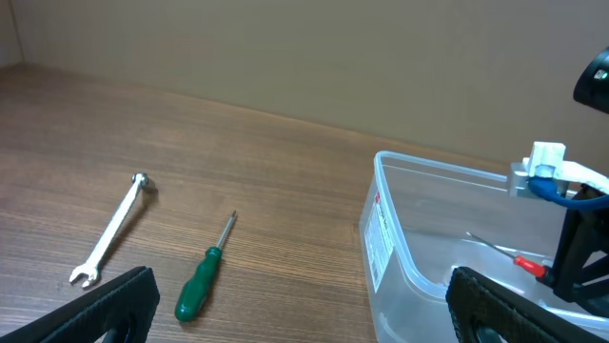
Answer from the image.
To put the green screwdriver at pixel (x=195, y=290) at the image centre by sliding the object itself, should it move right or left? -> right
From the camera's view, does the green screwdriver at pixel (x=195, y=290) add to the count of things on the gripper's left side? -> yes
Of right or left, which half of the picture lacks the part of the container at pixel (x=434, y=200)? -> left
